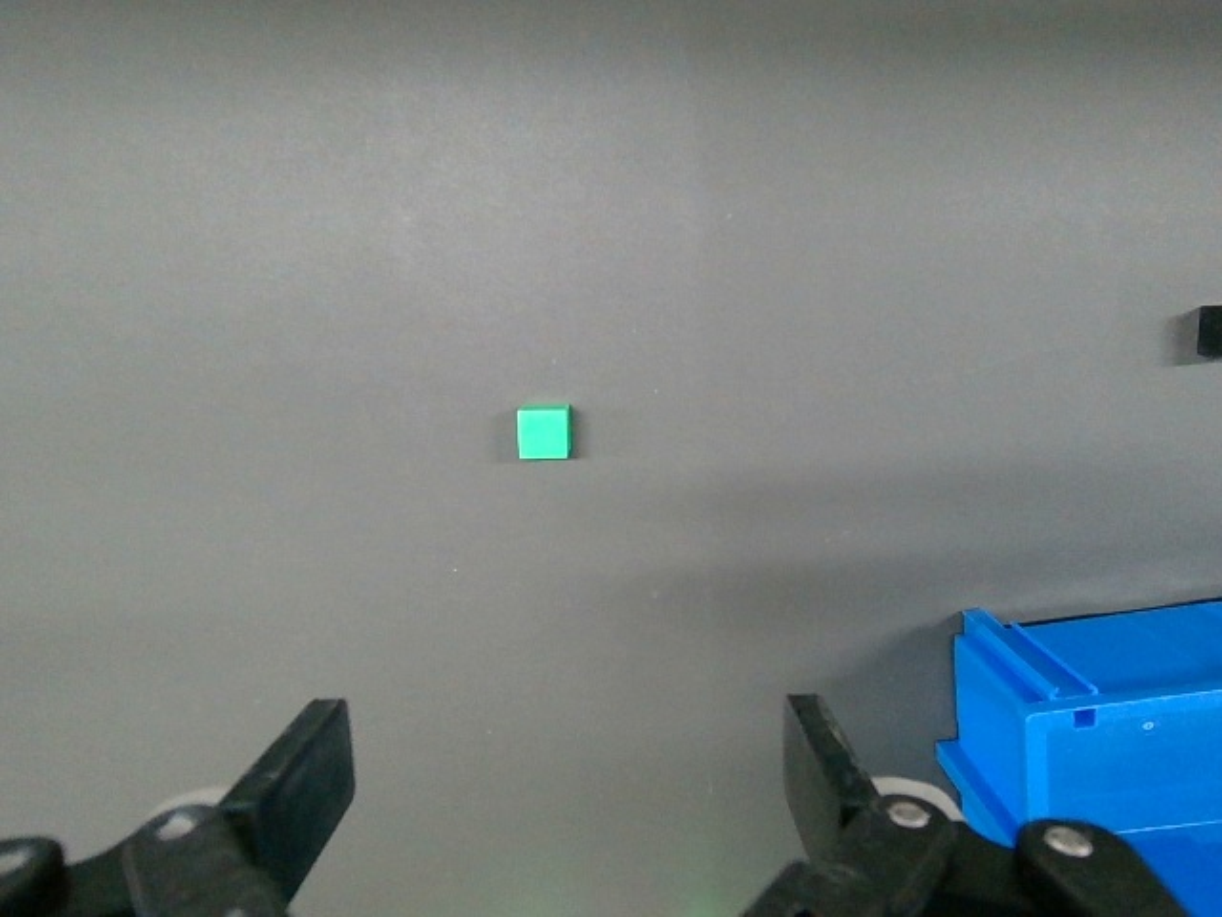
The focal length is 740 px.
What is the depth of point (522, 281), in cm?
53.9
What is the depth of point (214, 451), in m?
0.569
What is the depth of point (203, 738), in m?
0.623
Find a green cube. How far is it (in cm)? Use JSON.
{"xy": [545, 425], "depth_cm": 53.7}
